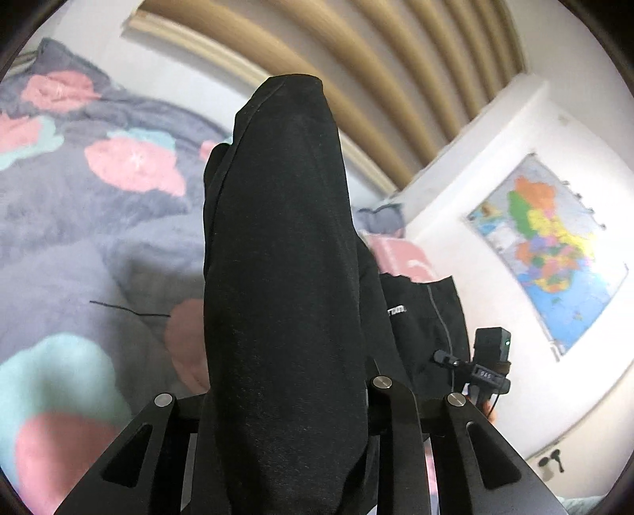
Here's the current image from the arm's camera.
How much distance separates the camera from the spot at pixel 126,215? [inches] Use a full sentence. Seen from the camera, the spot at pixel 126,215 lies at a depth of 11.3 inches.
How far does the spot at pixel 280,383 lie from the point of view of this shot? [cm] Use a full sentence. The depth of the spot at pixel 280,383 is 6.1 centimetres.
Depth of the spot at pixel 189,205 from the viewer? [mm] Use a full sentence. The spot at pixel 189,205 sits 423 millimetres from the camera.
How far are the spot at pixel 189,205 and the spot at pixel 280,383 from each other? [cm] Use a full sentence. Taking depth into account, the spot at pixel 189,205 and the spot at pixel 280,383 are 45.8 centimetres apart.
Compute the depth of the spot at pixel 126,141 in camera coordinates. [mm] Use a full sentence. The spot at pixel 126,141 is at a depth of 361 millimetres.
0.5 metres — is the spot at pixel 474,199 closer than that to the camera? no
